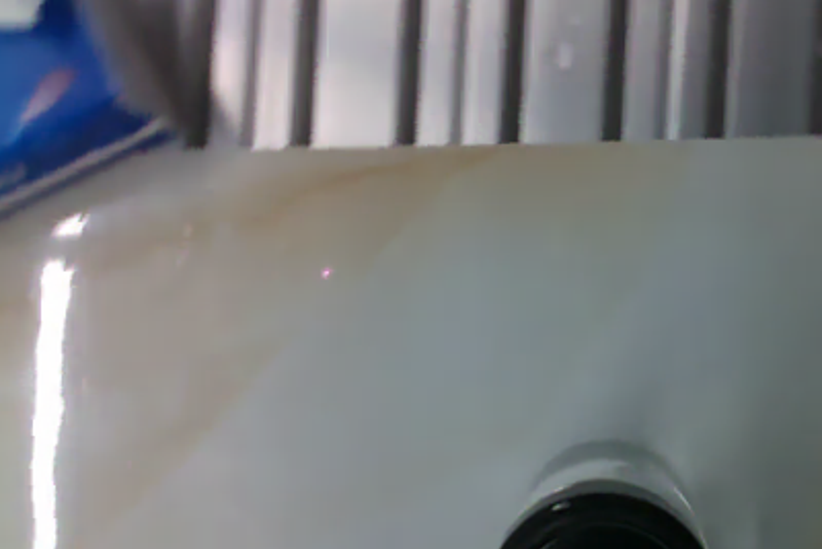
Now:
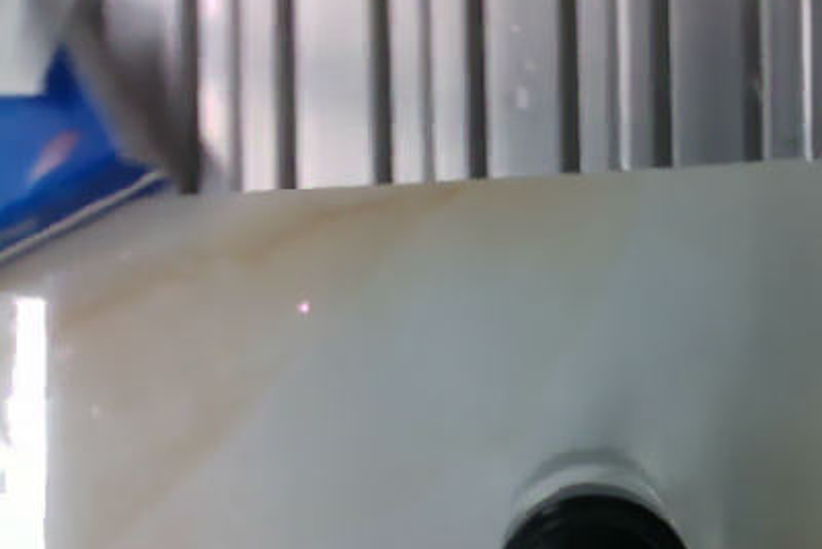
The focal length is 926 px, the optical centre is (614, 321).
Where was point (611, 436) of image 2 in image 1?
[627, 425]
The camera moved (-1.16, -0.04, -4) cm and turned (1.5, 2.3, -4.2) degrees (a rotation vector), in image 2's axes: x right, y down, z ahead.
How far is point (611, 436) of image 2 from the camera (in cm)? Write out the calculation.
Same point in image 1: (627, 425)
Lens distortion: small
With the camera's turn undone = (627, 425) rotated by (-1.5, -2.3, 4.2) degrees = (581, 449)
Parallax in x = 581 - 611 = -30 px
Pixels from centre = 581 - 614 = -33 px
Depth = (focal length * move right - pixels from centre * move ahead) / parallax = (926 * (-1.16) - (-33) * (-4)) / (-30) = (-1074.16 - 132) / (-30) = -1206.16 / (-30) = 40.2 cm
